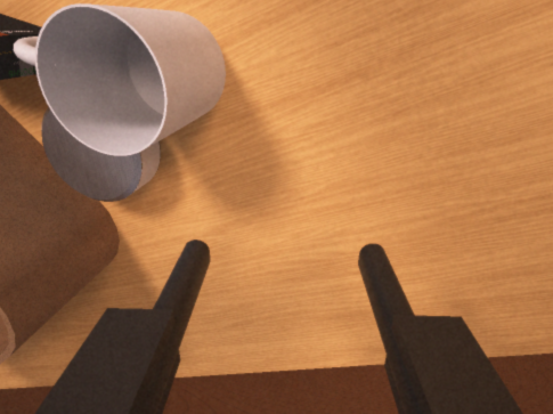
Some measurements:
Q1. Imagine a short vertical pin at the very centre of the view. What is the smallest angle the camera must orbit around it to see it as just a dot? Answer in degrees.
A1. 32 degrees

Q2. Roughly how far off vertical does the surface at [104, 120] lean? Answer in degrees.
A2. 0 degrees

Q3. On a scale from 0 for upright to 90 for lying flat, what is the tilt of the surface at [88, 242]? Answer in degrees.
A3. 0 degrees

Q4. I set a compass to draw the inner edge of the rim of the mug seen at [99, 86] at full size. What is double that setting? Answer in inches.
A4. 2.9 inches

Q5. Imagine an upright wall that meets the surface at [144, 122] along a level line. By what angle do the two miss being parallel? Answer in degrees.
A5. 1 degree

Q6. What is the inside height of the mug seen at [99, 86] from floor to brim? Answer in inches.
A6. 3.0 inches

